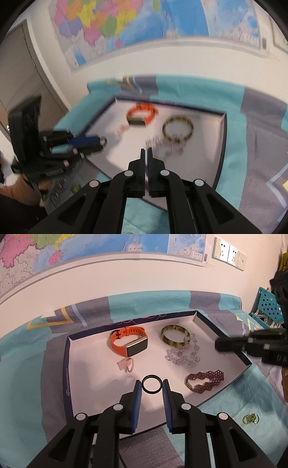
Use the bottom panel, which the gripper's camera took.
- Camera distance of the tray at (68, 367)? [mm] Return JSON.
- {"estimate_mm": 165}
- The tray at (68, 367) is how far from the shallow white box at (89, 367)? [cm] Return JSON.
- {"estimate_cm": 3.6}
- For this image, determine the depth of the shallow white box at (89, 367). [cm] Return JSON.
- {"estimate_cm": 18.7}
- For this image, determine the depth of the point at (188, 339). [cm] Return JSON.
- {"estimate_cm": 22.8}
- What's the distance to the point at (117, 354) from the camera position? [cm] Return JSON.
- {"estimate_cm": 20.7}
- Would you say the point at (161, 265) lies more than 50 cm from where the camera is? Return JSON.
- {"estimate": false}
